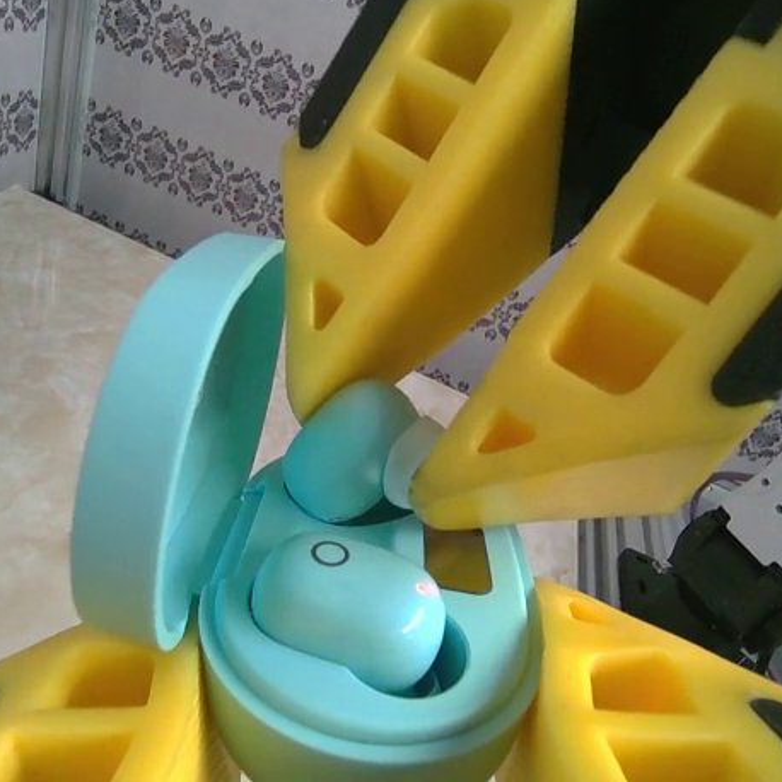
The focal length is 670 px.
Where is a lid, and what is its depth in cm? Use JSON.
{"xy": [154, 458], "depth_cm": 6.4}
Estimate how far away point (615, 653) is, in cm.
7.4
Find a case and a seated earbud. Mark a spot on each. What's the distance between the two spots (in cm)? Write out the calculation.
Case: pixel (342, 723), depth ≈ 6.5 cm
Seated earbud: pixel (342, 615), depth ≈ 7.1 cm
Offset in the image plane ≈ 0.9 cm
Depth offset = 7.1 - 6.5 = 0.6 cm
Distance = √(offset in the image plane² + depth offset²) = √(0.9² + 0.6²) = 1.1 cm
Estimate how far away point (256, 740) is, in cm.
6.8
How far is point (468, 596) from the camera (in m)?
0.082
